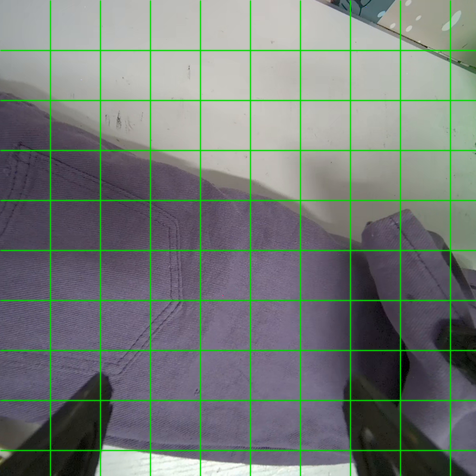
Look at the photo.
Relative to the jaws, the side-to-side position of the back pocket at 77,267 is 10.2 cm to the left.
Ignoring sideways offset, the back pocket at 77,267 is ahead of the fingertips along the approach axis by 9.2 cm.
